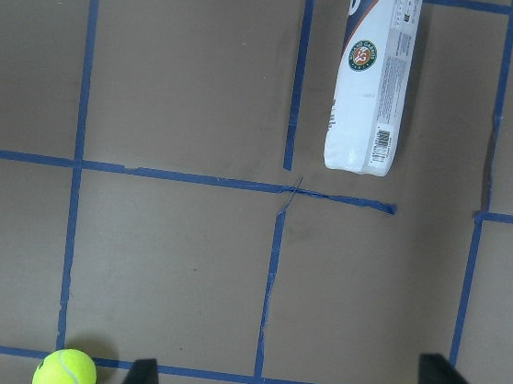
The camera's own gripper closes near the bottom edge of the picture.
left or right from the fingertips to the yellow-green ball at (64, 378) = left
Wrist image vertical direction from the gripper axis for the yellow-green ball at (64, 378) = down
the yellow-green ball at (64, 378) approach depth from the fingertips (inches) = 11.3
